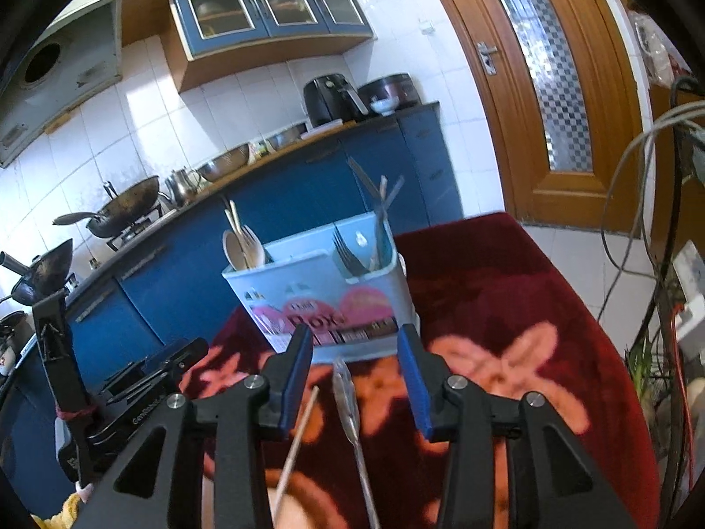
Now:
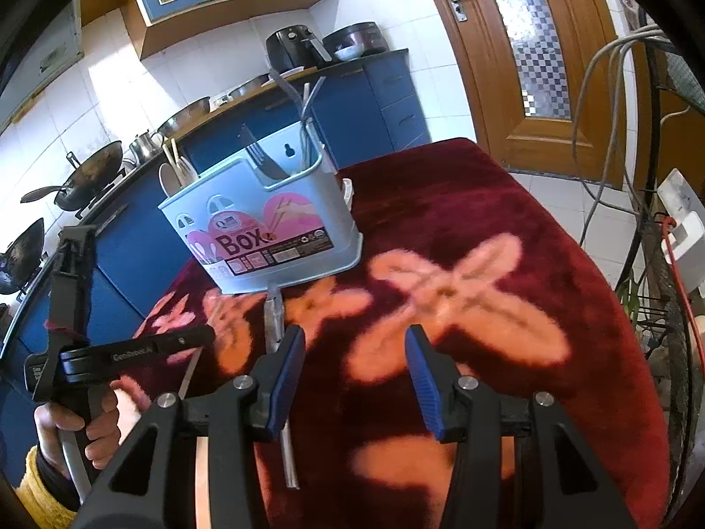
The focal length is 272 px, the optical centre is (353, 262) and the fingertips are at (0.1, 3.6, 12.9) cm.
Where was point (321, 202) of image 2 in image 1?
[394, 295]
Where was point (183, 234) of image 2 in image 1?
[248, 304]
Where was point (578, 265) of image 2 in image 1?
[601, 352]
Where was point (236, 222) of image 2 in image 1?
[312, 306]
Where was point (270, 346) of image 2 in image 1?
[344, 420]
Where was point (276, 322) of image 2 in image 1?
[347, 397]
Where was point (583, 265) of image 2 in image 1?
[605, 352]
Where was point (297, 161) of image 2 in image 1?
[370, 251]
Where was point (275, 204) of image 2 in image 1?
[353, 296]
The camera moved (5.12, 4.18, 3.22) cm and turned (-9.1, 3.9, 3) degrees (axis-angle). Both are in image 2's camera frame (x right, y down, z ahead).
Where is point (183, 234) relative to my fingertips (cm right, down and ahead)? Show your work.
In image 1: (248, 304)
Lens distortion: too large to triangulate
Depth: about 26.1 cm
Right of the camera: about -19.2 cm
Down from the camera: about -3.3 cm
From the fingertips = (right, down, depth) - fingertips = (-19.2, -3.3, 26.1) - (0.1, 3.6, 12.9) = (-19.3, -6.9, 13.2) cm
Between the fingers? no
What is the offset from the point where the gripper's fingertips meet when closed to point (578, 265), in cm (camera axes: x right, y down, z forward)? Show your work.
In image 1: (601, 352)
Lens distortion: too large to triangulate
Depth: about 15.5 cm
Right of the camera: about 17.2 cm
Down from the camera: about 0.2 cm
From the fingertips = (right, down, depth) - fingertips = (17.2, 0.2, 15.5) - (0.1, 3.6, 12.9) = (17.1, -3.4, 2.6) cm
Between the fingers? no
